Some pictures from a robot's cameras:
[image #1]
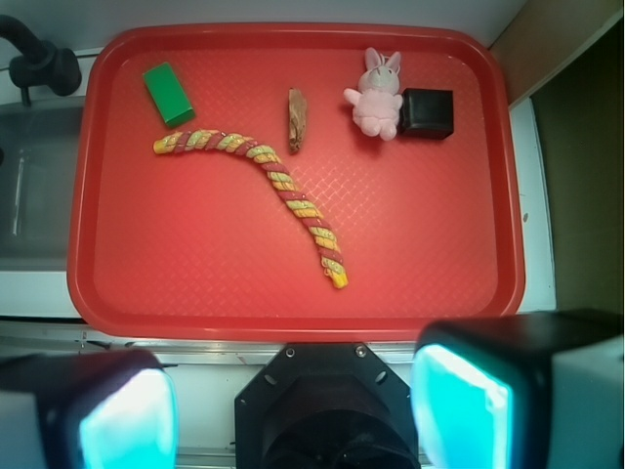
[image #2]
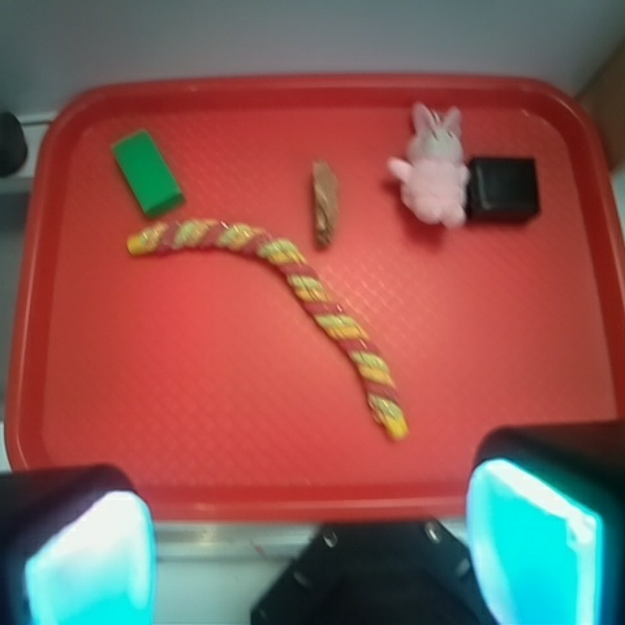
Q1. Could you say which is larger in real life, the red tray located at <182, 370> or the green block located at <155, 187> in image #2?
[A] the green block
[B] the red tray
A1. [B]

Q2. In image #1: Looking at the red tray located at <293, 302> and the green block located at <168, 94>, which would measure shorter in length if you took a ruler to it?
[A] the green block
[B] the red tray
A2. [A]

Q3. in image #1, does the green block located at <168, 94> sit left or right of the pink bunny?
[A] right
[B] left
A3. [B]

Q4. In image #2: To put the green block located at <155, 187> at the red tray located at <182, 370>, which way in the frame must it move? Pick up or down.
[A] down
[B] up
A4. [A]

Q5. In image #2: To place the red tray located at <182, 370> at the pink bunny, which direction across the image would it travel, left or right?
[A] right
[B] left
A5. [A]

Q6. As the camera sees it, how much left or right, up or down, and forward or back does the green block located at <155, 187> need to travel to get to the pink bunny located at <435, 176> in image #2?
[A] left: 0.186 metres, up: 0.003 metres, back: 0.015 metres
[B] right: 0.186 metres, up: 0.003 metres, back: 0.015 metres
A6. [B]

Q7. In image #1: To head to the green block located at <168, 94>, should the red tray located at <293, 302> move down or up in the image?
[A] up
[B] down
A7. [A]

